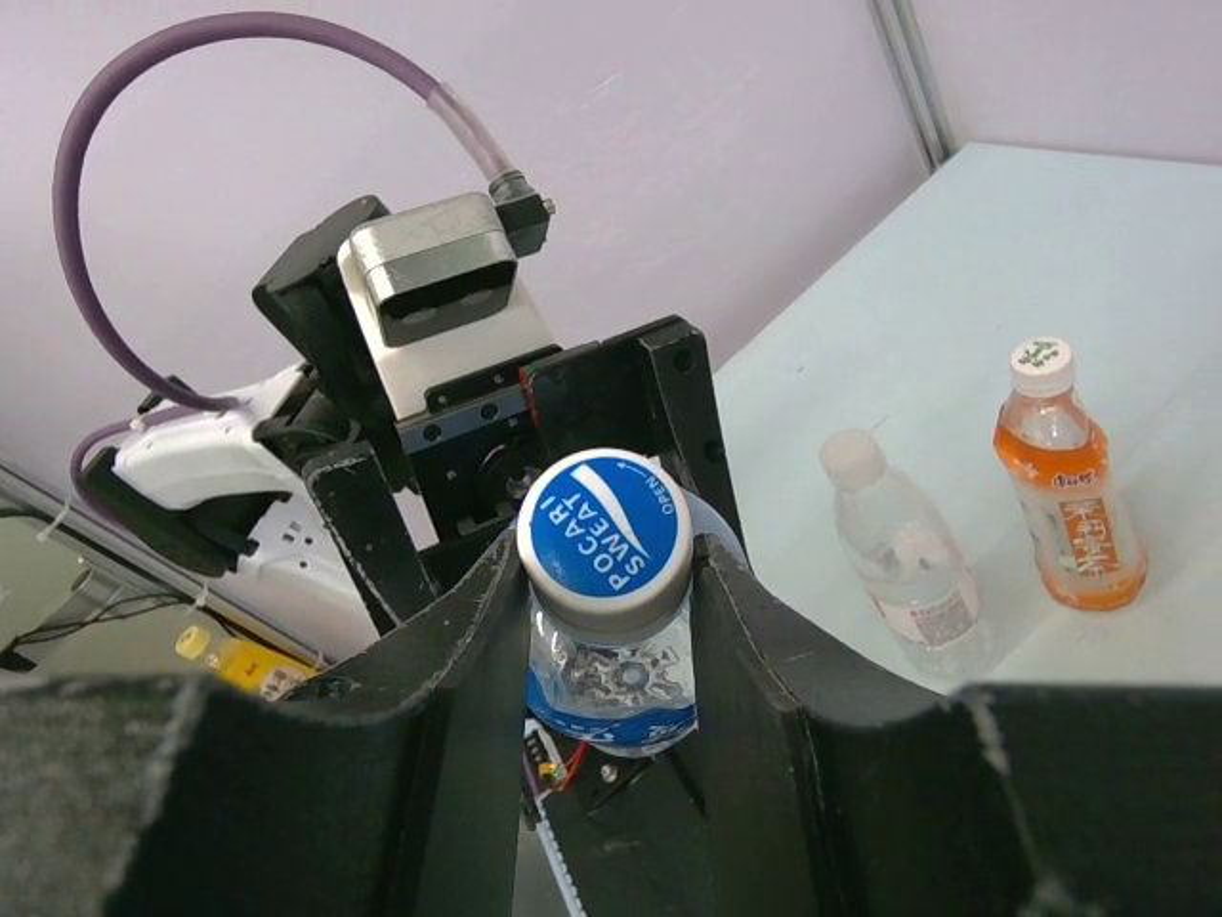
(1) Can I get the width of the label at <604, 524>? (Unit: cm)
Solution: Roughly 2.4 centimeters.
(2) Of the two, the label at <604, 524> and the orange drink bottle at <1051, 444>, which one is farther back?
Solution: The orange drink bottle.
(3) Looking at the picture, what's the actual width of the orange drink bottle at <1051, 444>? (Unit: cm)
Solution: Roughly 5.3 centimeters.
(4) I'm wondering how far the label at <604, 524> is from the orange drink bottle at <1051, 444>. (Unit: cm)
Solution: Roughly 36.1 centimeters.
